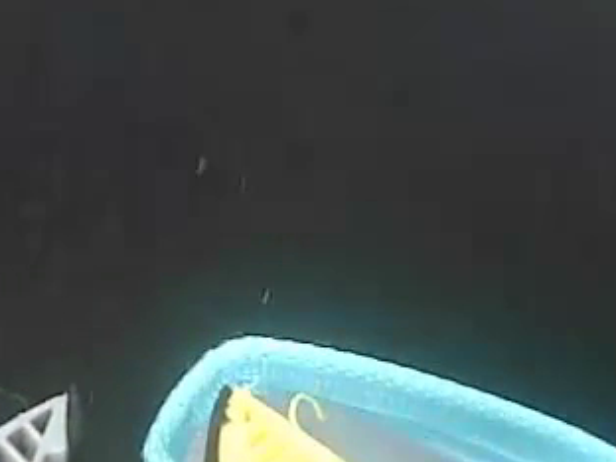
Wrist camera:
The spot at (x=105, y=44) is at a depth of 348 millimetres.
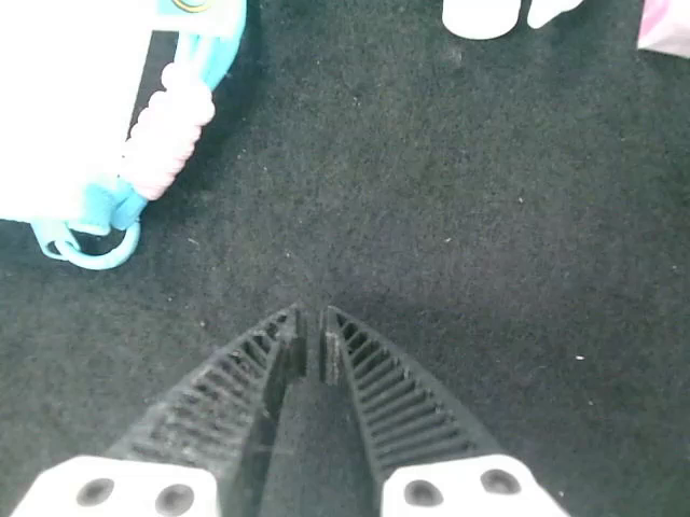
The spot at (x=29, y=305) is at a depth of 157 millimetres.
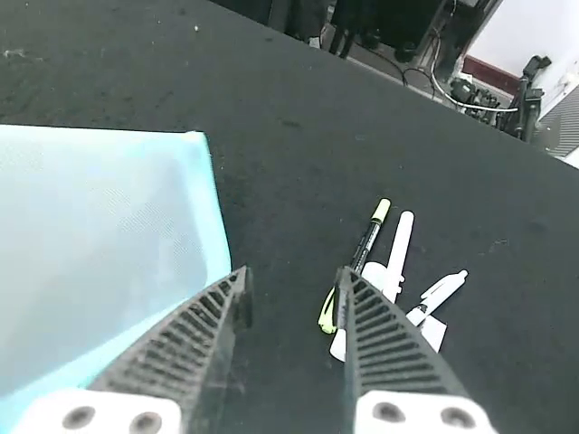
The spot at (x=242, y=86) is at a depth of 406 millimetres.
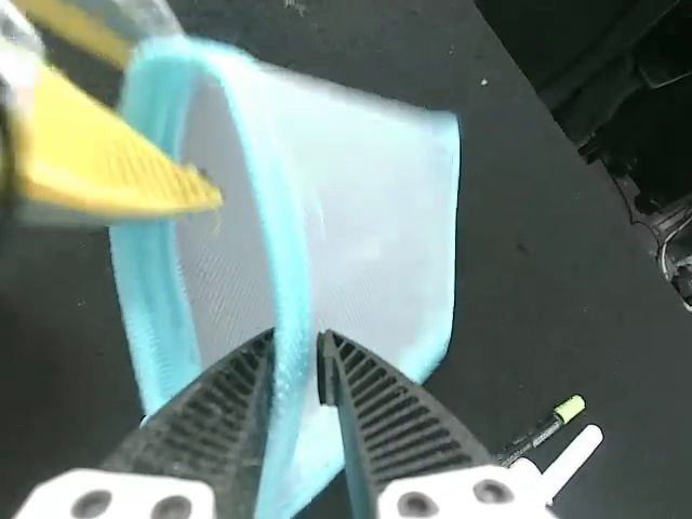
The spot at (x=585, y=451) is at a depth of 343 millimetres.
